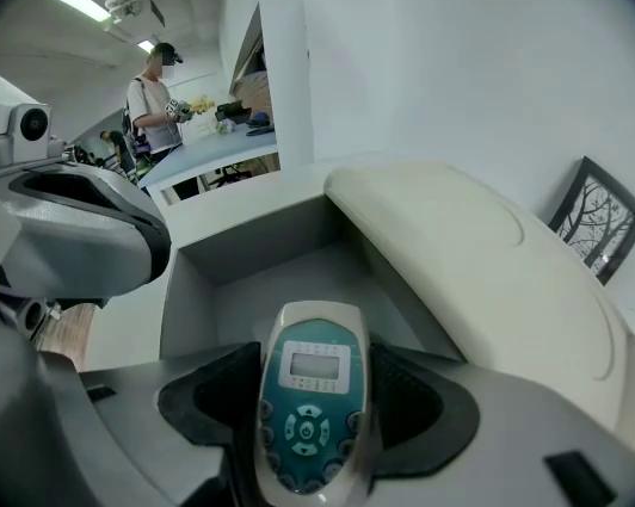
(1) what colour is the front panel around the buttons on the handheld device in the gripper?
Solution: Teal
(2) The surface at (450, 222) from the open grey container near (244, 274), distance?
Solution: ~6.4 inches
(3) What's the depth of the surface at (289, 175) in this frame?
Solution: ~12.6 inches
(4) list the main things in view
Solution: A remote-like device held in a gripper, an open bin with a cream lid, a framed picture, robot arm parts with a camera, and people near a table in the background.
(5) If I'm looking through this camera, how far away is the white remote control near (313, 372)?
Solution: ~2.9 inches
(6) How far back from the lens is the open grey container near (244, 274)?
Solution: ~6.0 inches
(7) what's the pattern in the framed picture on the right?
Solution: It shows dark, bare tree branches against a pale background.
